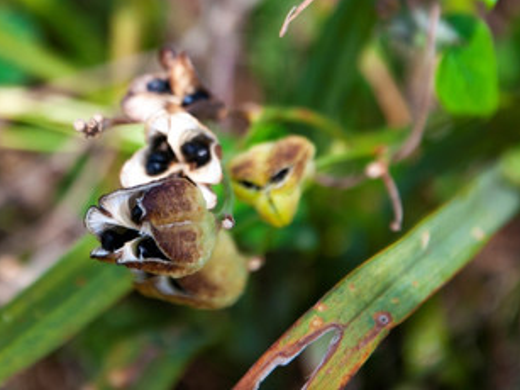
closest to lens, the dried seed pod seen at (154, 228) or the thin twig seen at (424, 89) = dried seed pod
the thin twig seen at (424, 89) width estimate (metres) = 0.002
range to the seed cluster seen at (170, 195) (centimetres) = 18.2
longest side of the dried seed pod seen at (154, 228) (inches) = 0.7
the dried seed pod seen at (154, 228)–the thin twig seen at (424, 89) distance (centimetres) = 7.5
